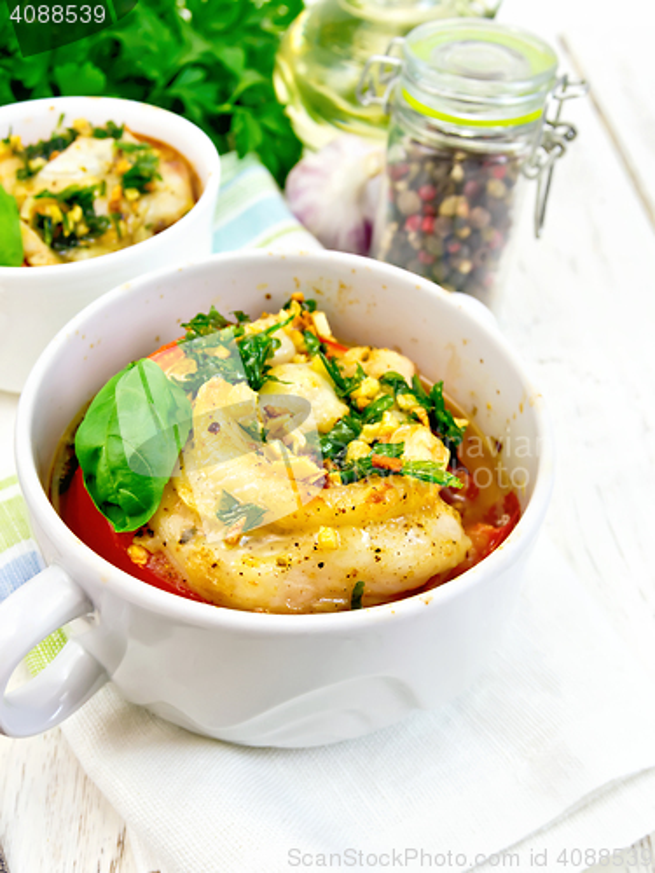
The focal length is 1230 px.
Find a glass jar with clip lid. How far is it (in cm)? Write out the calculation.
Pixel: (463, 145)
Endpoints: (442, 285), (484, 23)
Span in the image = √((484 − 442)² + (285 − 23)²) = 265 px
Actual span ≈ 9.6 cm
Distance from the camera = focal length × actual span ÷ span in the image = 1230 × 9.6 ÷ 265 = 44.6 cm
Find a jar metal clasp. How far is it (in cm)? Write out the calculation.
Pixel: (552, 145)
Endpoints: (535, 234), (568, 77)
Span in the image = √((568 − 535)² + (234 − 77)²) = 160 px
Actual span ≈ 6.0 cm
Distance from the camera = focal length × actual span ÷ span in the image = 1230 × 6.0 ÷ 160 = 46.1 cm
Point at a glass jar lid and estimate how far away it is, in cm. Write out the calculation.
Pixel: (477, 74)
Endpoints: (404, 65), (554, 81)
Span in the image = √((554 − 404)² + (81 − 65)²) = 151 px
Actual span ≈ 5.2 cm
Distance from the camera = focal length × actual span ÷ span in the image = 1230 × 5.2 ÷ 151 = 42.4 cm
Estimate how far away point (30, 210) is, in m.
0.403
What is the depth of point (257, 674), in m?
0.292
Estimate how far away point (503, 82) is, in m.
0.418
